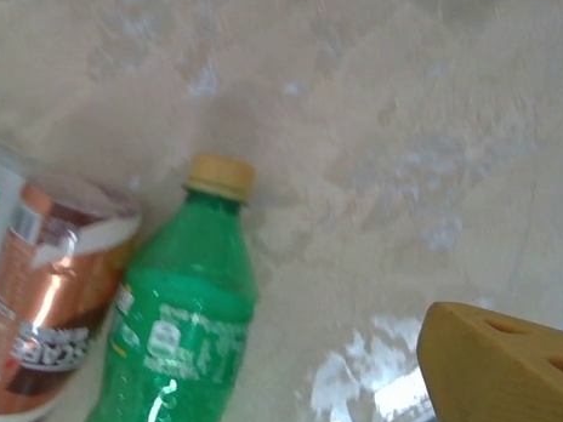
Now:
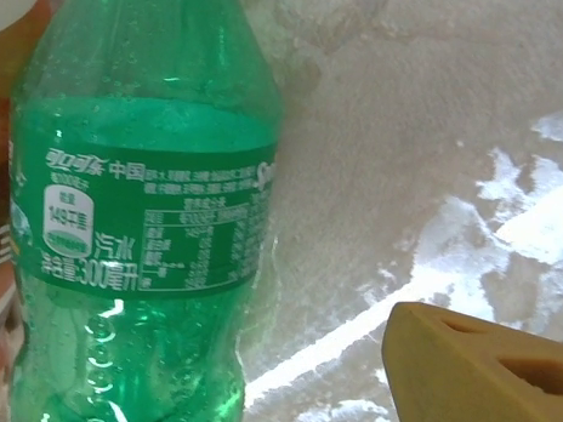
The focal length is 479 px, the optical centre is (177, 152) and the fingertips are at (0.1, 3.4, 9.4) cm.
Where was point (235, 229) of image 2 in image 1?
[236, 354]
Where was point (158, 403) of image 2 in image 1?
out of view
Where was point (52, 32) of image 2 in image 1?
[157, 243]
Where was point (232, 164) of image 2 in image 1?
[239, 321]
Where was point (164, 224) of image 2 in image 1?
[209, 347]
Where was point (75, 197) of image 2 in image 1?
[171, 328]
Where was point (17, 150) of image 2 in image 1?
[137, 301]
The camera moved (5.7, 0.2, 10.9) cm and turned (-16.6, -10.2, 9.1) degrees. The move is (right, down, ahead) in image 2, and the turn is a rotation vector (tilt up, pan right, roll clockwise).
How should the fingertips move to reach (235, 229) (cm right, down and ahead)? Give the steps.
In image 1: (236, 354)
Lens distortion: small
Corrected for the turn = (236, 354) rotated by (16.6, 10.2, -9.1) degrees = (338, 192)
Shift in x = 338 - 235 = 103 px
Pixels from centre = 338 - 177 = 161 px
Depth = (focal length * move right - pixels from centre * move ahead) / shift = (479 * 5.7 - 161 * 10.9) / 103 = (2730.3 - 1754.9) / 103 = 975.4 / 103 = 9.5 cm
Right of the camera = (x - centre x) * depth / focal length = (235 - 177) * 9.5 / 479 = 1.2 cm
Down from the camera = (y - centre y) * depth / focal length = (229 - 152) * 9.5 / 479 = 1.5 cm
From the fingertips = (right, down, depth) - fingertips = (1.2, 1.5, 9.5) - (0.1, 3.4, 9.4) = (1.1, -1.9, 0.1) cm
Between the fingers? maybe
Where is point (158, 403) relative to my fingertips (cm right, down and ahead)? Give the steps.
In image 1: out of view, so can't triangulate
Depth ~ 9.9 cm
Right of the camera = (x - centre x) * depth / focal length = (158 - 177) * 9.9 / 479 = -0.4 cm
Down from the camera = (y - centre y) * depth / focal length = (403 - 152) * 9.9 / 479 = 5.2 cm
From the fingertips = (right, down, depth) - fingertips = (-0.4, 5.2, 9.9) - (0.1, 3.4, 9.4) = (-0.5, 1.8, 0.5) cm
Between the fingers? no
